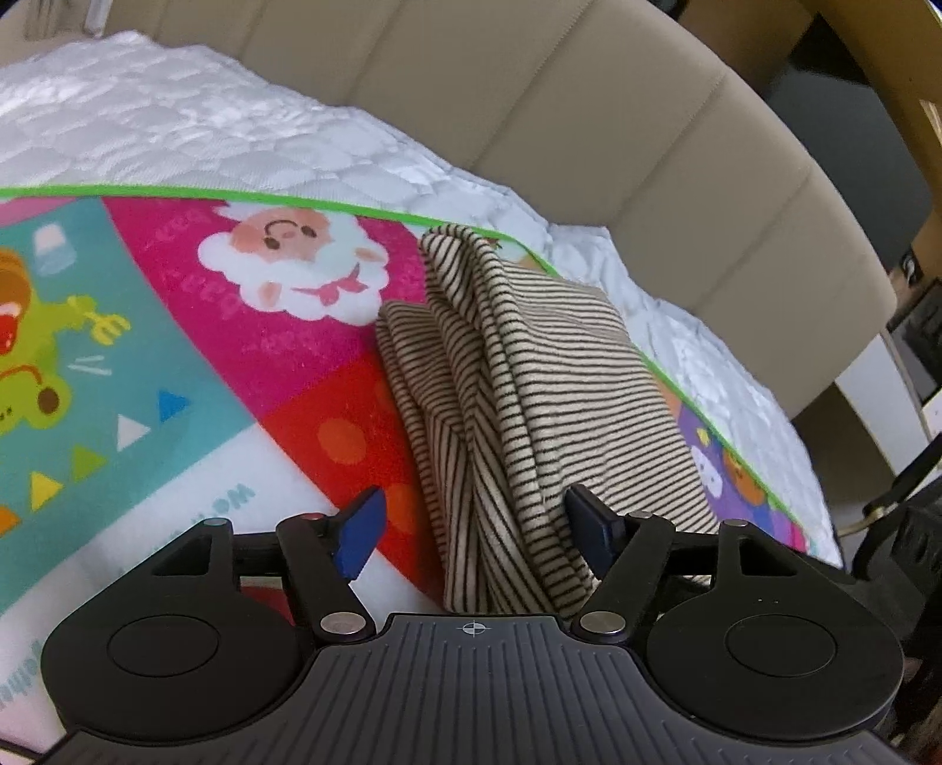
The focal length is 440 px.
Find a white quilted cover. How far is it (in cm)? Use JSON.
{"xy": [243, 133], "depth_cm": 30.7}
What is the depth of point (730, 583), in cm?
6.4
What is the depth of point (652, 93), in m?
0.401
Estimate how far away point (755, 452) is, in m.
0.431
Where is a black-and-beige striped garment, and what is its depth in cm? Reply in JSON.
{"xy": [524, 391], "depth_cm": 14.2}
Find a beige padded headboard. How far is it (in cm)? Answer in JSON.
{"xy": [593, 107], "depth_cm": 42.4}
